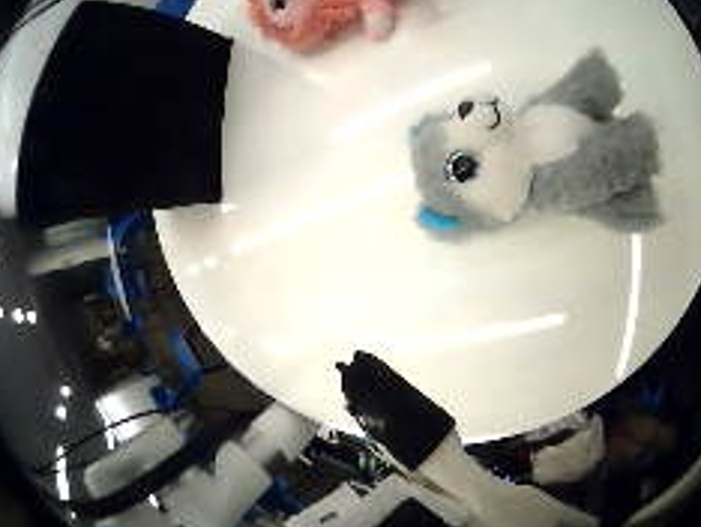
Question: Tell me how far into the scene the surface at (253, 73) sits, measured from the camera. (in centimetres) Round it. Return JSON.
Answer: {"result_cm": 22}

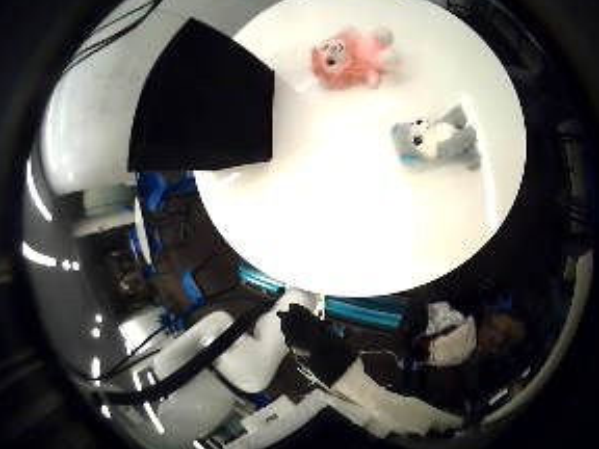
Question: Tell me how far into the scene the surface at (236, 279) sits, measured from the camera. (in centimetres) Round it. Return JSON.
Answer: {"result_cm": 191}

